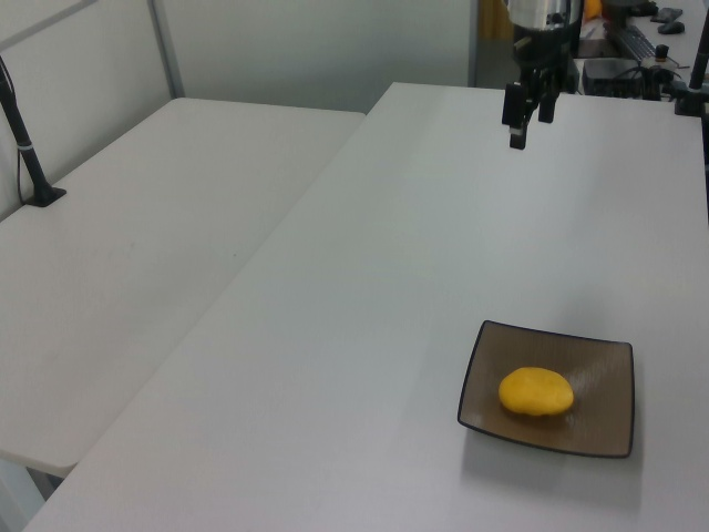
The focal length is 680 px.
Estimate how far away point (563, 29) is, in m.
0.89
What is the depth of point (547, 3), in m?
0.84
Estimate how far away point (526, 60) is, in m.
0.90
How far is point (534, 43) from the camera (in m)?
0.88
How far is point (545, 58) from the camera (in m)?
0.89
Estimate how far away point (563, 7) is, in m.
0.84
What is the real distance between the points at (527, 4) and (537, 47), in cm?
5.7
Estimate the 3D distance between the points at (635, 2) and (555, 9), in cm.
11.2
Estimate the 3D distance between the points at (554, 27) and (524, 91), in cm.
8.6
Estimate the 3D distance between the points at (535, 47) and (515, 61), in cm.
3.9
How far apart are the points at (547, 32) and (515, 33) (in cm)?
4.1
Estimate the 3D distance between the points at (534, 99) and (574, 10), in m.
0.12
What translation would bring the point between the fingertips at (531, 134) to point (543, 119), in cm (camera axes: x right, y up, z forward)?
2.5, 2.8, 2.4
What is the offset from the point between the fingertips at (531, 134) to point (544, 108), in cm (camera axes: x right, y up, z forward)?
2.3, 4.2, 1.3
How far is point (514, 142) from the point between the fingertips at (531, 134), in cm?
5.5
